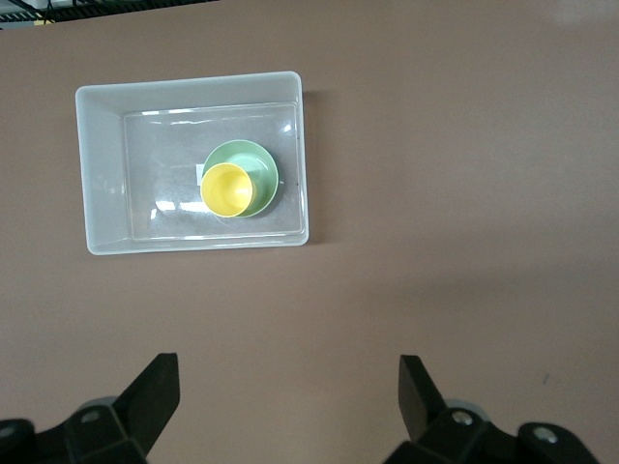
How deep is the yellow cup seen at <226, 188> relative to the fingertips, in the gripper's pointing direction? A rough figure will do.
about 0.38m

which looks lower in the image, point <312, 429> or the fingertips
point <312, 429>

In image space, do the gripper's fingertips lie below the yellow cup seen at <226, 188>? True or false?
true

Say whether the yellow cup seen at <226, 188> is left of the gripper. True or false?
true

